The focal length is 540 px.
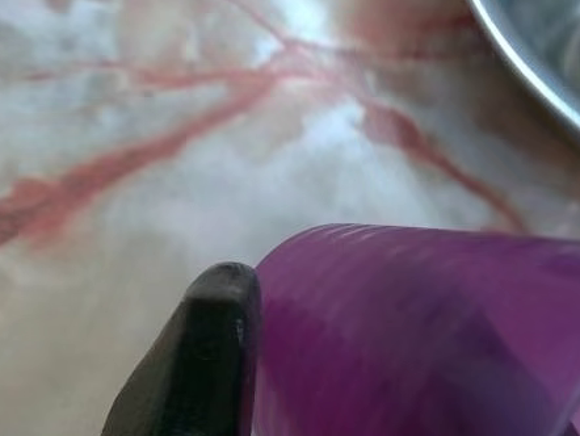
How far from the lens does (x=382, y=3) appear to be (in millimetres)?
195

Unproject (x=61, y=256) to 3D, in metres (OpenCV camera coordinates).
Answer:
(-0.073, 0.012, 0.166)

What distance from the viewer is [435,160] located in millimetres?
172

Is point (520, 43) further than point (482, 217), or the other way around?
point (482, 217)

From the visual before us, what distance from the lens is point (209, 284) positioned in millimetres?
86

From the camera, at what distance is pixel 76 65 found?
0.628 feet

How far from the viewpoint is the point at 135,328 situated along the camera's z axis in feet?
0.515

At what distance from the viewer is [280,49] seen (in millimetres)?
190

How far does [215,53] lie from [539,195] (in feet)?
0.388

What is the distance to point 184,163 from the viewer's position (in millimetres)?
176

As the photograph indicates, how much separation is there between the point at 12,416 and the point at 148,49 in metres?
0.130

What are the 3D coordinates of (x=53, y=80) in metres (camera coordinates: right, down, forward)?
(-0.085, -0.049, 0.189)

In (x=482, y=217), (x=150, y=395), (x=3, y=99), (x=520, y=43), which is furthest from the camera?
(x=3, y=99)

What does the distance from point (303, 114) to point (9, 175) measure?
3.99 inches

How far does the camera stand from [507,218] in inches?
6.47

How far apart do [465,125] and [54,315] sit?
0.144 meters

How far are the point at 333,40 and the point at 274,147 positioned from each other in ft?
0.153

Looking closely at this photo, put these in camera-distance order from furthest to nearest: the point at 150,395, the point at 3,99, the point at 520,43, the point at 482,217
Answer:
1. the point at 3,99
2. the point at 482,217
3. the point at 520,43
4. the point at 150,395

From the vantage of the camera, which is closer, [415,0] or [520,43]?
[520,43]

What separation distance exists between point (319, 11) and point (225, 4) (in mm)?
35

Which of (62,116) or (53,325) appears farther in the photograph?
(62,116)

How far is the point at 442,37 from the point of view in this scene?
18.8 centimetres

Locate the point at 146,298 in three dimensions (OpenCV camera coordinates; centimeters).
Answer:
(-4.4, 2.5, 16.0)
